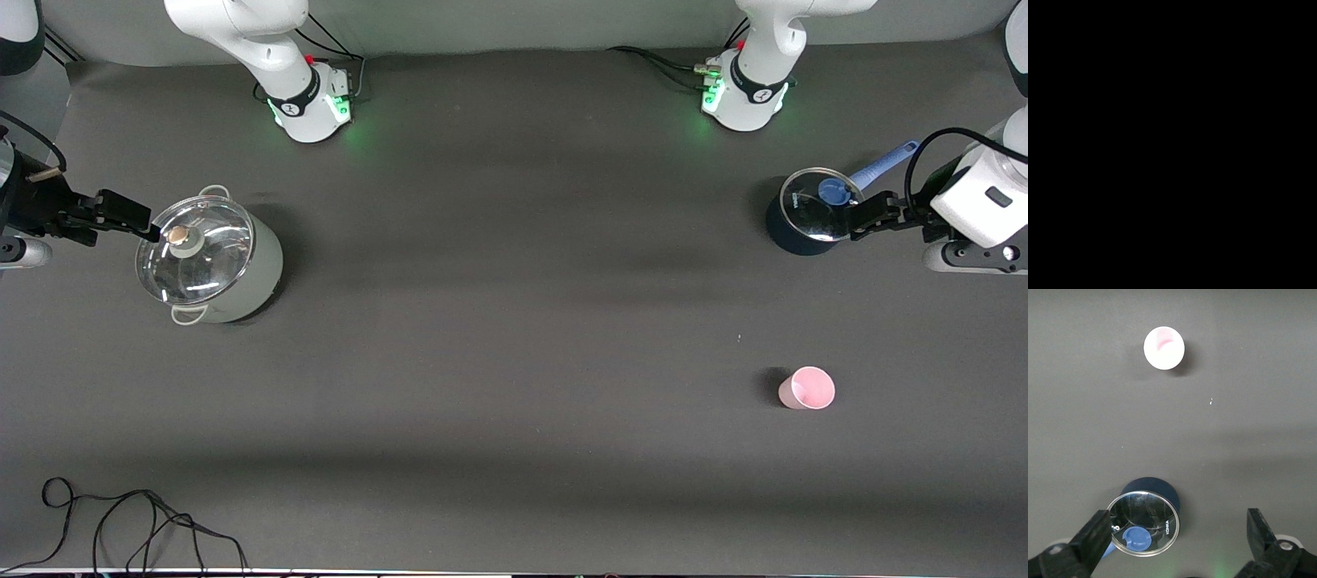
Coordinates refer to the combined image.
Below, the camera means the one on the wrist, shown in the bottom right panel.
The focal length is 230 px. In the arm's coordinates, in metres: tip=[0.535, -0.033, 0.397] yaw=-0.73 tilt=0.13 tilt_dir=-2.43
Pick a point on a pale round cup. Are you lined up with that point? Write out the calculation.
Pale round cup: at (1163, 348)
Going straight down, the gripper lands at: (1192, 425)
Offset right in the image ~ -0.054 m
Offset up in the image ~ 0.168 m
Image right, in the arm's axes = (cos(yaw), sin(yaw)) = (cos(-0.73), sin(-0.73)) = (0.745, -0.667)
Image up, in the arm's axes = (-sin(yaw), cos(yaw)) = (0.667, 0.745)
Move = offset right * image right + offset up * image up = -0.054 * (0.745, -0.667) + 0.168 * (0.667, 0.745) = (0.072, 0.161) m
Target = tip + move = (0.535, -0.033) + (0.072, 0.161) = (0.607, 0.128) m
Distance to move = sqrt(0.072**2 + 0.161**2) = 0.176 m
Lined up (within 0.02 m)? 0.176 >= 0.02, so no
